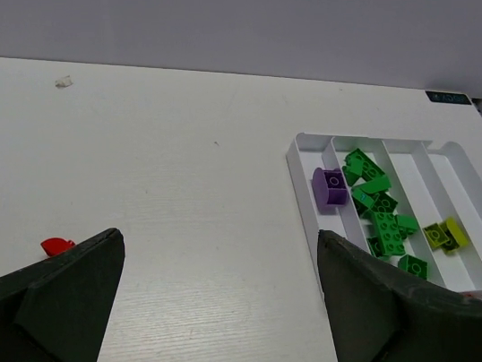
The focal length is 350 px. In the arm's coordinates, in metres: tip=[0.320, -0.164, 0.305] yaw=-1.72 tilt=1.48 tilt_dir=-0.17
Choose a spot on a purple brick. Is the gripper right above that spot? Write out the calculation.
Purple brick: pixel (329, 185)
Going straight down, the gripper lands at: (167, 358)
Offset right in the image ≈ 0.204 m
Offset up in the image ≈ 0.234 m
Image right, in the arm's axes = (cos(yaw), sin(yaw)) = (cos(-1.72), sin(-1.72)) = (-0.149, -0.989)
Image up, in the arm's axes = (-sin(yaw), cos(yaw)) = (0.989, -0.149)
Move = offset right * image right + offset up * image up = 0.204 * (-0.149, -0.989) + 0.234 * (0.989, -0.149) = (0.201, -0.237) m
New position = tip + move = (0.320, -0.164) + (0.201, -0.237) = (0.521, -0.401) m
Length of the move = sqrt(0.201^2 + (-0.237)^2) = 0.311 m
Lined up (within 0.02 m)? 0.311 >= 0.02, so no
